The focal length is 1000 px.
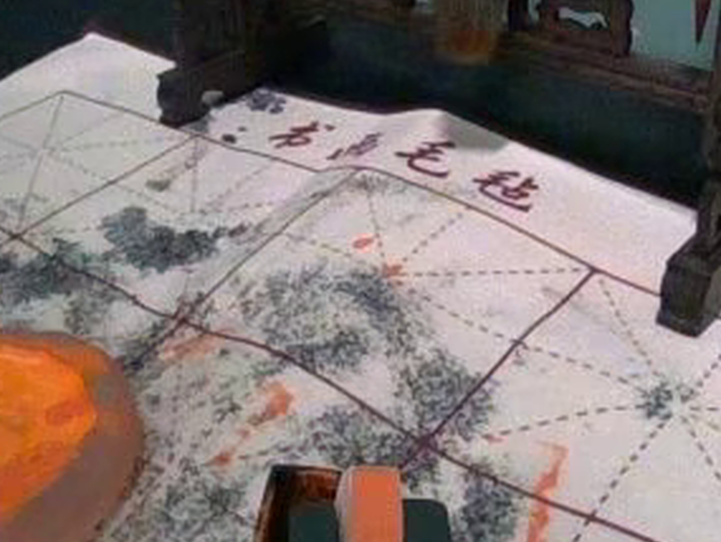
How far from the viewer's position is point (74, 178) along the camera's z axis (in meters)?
0.421

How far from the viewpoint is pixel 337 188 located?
377mm

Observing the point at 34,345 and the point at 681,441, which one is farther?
the point at 34,345

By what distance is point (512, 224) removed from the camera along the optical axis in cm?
35.3

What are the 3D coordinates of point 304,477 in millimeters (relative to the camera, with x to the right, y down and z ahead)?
(-11, 41, 202)

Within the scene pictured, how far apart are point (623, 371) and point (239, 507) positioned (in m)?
0.117

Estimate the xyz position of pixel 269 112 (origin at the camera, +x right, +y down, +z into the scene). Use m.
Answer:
(-0.042, -0.073, 0.457)

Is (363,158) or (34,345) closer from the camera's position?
(34,345)

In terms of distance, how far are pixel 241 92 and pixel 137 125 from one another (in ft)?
0.171

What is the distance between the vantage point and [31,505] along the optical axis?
0.252 metres

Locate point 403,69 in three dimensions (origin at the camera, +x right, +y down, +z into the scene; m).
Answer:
(0.020, -0.097, 0.474)

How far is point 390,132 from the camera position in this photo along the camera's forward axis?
16.18 inches

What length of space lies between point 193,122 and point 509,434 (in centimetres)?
24.2

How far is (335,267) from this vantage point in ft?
1.099

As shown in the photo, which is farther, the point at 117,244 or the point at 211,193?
the point at 211,193

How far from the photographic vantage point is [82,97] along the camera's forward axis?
1.606ft

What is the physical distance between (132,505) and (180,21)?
0.246 meters

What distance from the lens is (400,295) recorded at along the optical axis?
0.324m

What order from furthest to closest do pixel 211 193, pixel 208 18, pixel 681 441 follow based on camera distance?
pixel 208 18, pixel 211 193, pixel 681 441

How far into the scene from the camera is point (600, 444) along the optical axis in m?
0.271

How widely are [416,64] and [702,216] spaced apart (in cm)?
21.1

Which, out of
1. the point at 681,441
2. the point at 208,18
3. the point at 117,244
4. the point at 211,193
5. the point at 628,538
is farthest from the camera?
the point at 208,18
